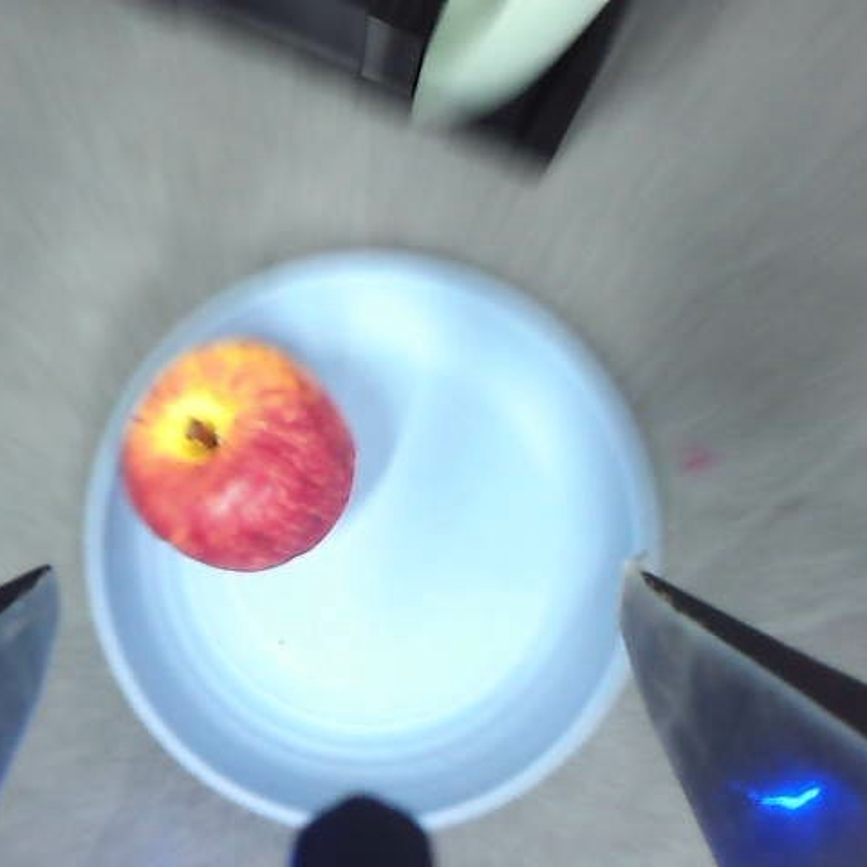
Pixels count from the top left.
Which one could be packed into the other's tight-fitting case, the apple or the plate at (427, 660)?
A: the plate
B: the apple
B: the apple
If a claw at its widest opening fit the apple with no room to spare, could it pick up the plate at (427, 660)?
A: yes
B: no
B: no
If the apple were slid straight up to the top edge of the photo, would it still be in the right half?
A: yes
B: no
B: no
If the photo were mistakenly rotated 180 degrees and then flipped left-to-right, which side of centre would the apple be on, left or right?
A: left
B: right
A: left
